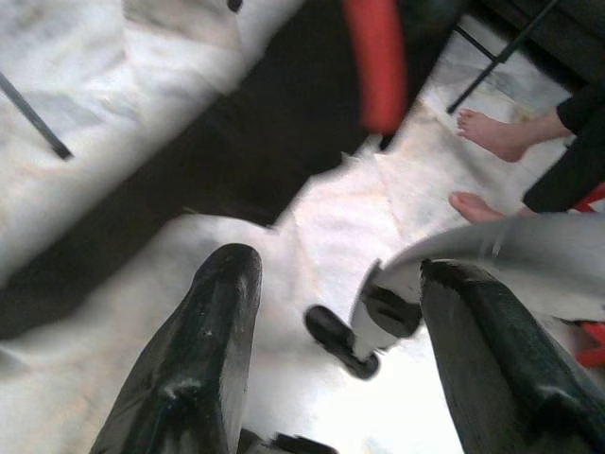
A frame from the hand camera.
[request] i need the depth for the spot at (211, 288)
No need to be exact.
[reply] 73 millimeters
[request] i need the depth for the spot at (540, 342)
No need to be exact.
[reply] 63 millimeters
[request] i need the depth for the spot at (43, 141)
No need to be exact.
[reply] 840 millimeters
[request] i need the depth for the spot at (418, 248)
No need to be exact.
[reply] 403 millimeters
[request] i need the depth for the spot at (454, 267)
No need to be exact.
[reply] 89 millimeters
[request] i need the depth for the spot at (238, 426)
No need to be exact.
[reply] 71 millimeters
[request] How much distance lies between the spot at (211, 288) and the spot at (418, 248), point to point? No need to be exact.
[reply] 358 millimeters
[request] What is the distance between the camera and the spot at (379, 405)? No need to be exact.
[reply] 787 millimeters
